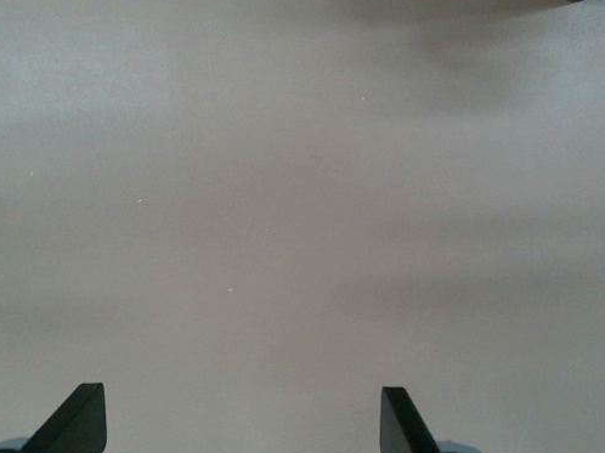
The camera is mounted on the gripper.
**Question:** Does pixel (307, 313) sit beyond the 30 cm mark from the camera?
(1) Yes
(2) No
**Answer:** 1

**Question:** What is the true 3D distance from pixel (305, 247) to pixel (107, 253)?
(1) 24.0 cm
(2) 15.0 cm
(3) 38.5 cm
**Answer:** 1

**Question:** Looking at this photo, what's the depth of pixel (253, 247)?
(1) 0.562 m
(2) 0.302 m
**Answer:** 1

